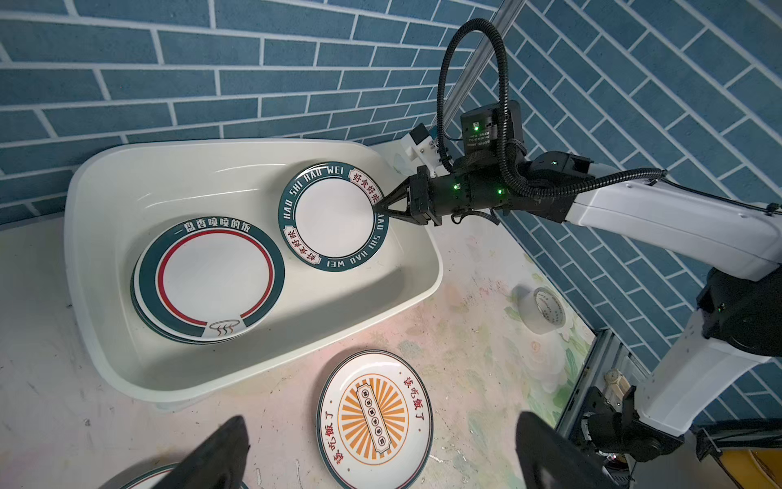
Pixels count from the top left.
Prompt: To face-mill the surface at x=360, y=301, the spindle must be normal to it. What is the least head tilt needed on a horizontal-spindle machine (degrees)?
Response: approximately 89°

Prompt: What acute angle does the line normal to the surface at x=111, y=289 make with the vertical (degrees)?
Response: approximately 83°

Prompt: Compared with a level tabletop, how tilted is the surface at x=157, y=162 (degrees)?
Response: approximately 80°

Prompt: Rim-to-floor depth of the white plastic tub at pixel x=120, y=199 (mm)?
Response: approximately 89 millimeters

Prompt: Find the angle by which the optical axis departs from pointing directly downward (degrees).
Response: approximately 43°

